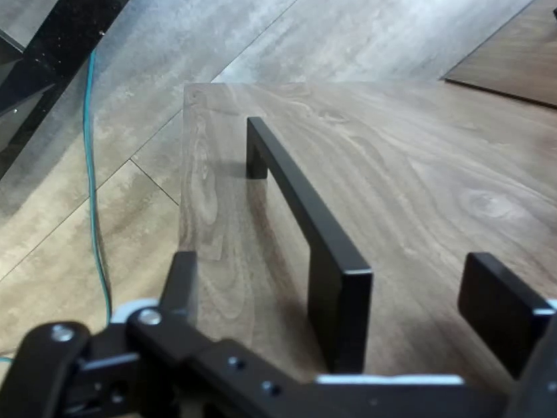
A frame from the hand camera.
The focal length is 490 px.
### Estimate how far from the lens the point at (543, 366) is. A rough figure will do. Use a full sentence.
In camera coordinates, the point at (543, 366) has a depth of 10 cm.

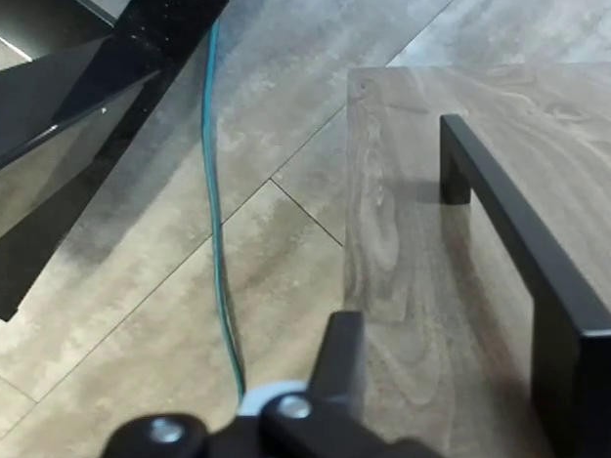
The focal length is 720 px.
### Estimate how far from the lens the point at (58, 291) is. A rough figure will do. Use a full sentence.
In camera coordinates, the point at (58, 291) has a depth of 97 cm.

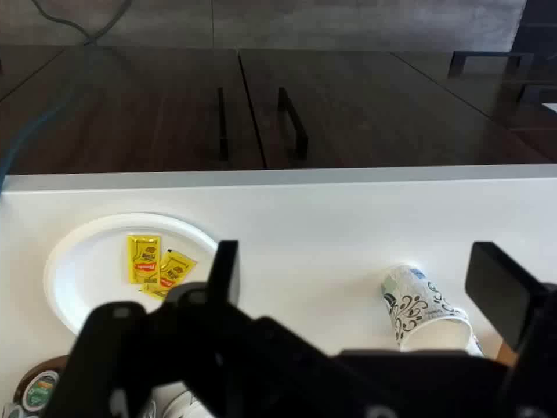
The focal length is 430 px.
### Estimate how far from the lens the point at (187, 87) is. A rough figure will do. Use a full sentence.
In camera coordinates, the point at (187, 87) has a depth of 86 cm.

